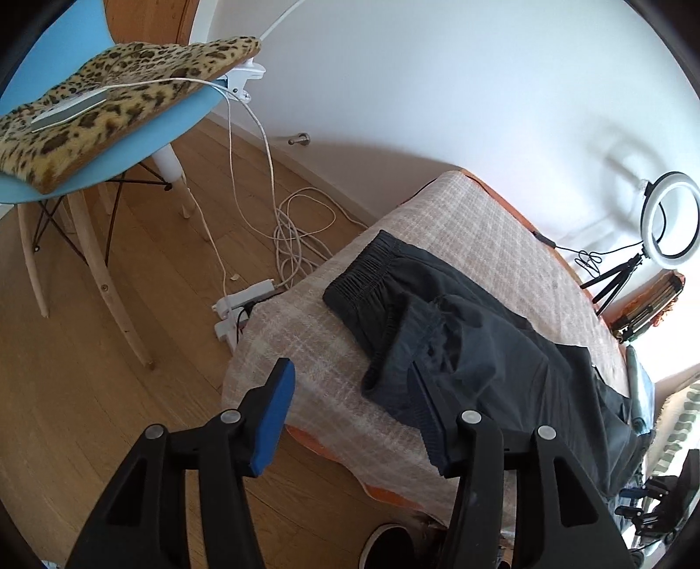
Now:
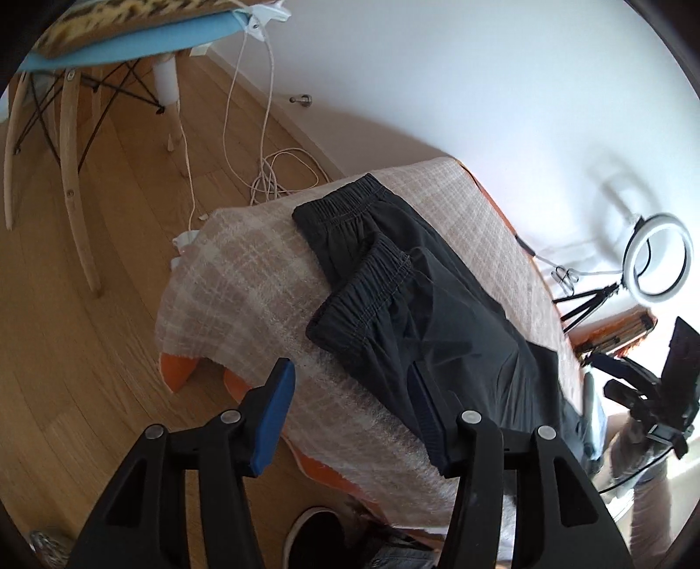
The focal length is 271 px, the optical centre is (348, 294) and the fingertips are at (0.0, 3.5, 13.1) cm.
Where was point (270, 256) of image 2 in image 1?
[312, 342]
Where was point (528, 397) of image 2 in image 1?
[563, 397]
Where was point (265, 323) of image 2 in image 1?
[320, 398]
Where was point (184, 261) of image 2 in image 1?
[239, 355]
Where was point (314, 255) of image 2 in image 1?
[349, 331]
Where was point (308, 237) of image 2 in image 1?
[341, 316]
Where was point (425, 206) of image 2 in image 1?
[440, 241]
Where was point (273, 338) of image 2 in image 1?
[328, 408]
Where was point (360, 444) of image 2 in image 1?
[413, 474]
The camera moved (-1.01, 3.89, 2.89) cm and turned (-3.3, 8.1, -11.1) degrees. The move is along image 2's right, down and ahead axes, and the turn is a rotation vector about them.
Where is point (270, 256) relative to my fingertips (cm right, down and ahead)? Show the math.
In image 1: (312, 342)
Lens distortion: small
With the camera's turn undone = (312, 342) rotated by (3.3, -8.1, 11.1) degrees = (265, 316)
Shift in y = 316 - 256 = 60 px
Pixels from centre = 316 - 294 = 22 px
Depth = (focal length * move down - pixels from centre * move ahead) / shift = (271 * 3.89 - 22 * 2.89) / 60 = (1054.19 - 63.58) / 60 = 990.61 / 60 = 16.5 cm
Right of the camera ~ -4.9 cm
Down from the camera ~ -2.3 cm
From the fingertips = (right, down, depth) - fingertips = (-4.9, -2.3, 16.5) - (0.0, 3.5, 13.1) = (-4.9, -5.8, 3.4) cm
Between the fingers? no
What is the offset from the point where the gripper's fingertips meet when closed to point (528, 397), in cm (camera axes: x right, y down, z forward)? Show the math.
In image 1: (563, 397)
Lens distortion: too large to triangulate
Estimated depth ~ 25.5 cm
Right of the camera ~ 21.6 cm
Down from the camera ~ 12.4 cm
From the fingertips = (right, down, depth) - fingertips = (21.6, 12.4, 25.5) - (0.0, 3.5, 13.1) = (21.6, 8.9, 12.4) cm
Between the fingers? no
